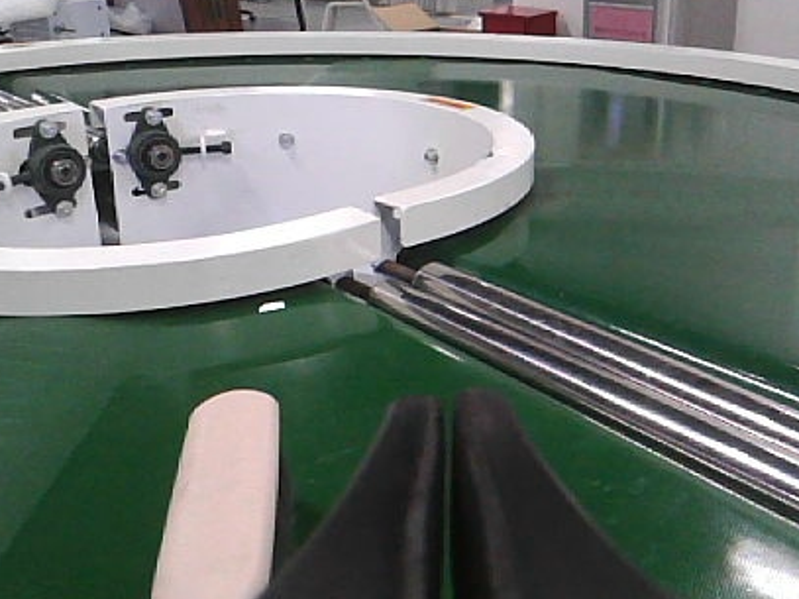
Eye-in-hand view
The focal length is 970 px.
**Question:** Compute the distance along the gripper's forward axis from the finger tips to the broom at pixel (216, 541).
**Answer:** About 0.157 metres

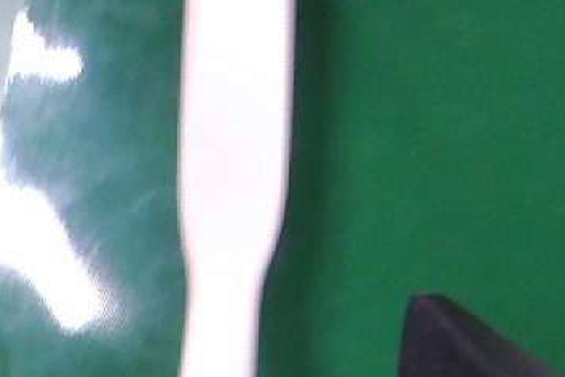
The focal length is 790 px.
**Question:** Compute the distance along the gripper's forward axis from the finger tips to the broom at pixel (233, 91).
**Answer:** About 0.166 metres

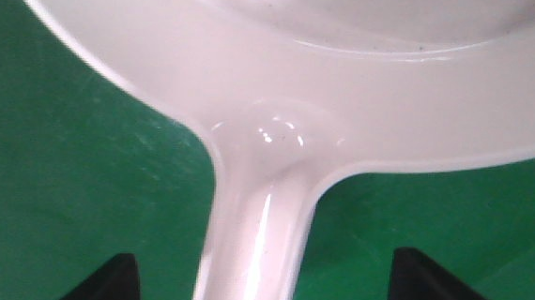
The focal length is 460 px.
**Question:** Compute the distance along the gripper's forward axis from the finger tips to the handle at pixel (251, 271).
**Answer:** About 0.018 metres

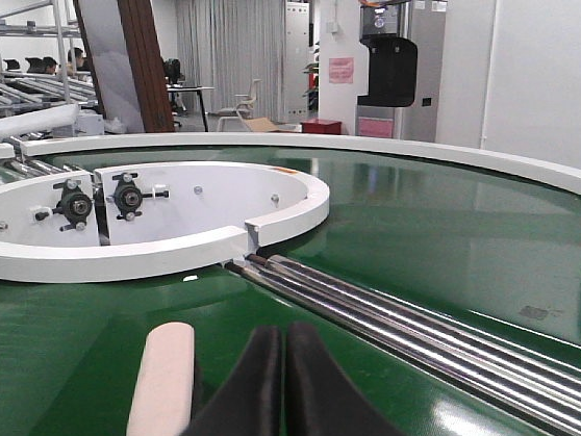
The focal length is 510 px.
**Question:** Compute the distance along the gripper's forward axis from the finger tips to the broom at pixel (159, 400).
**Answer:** About 0.159 metres

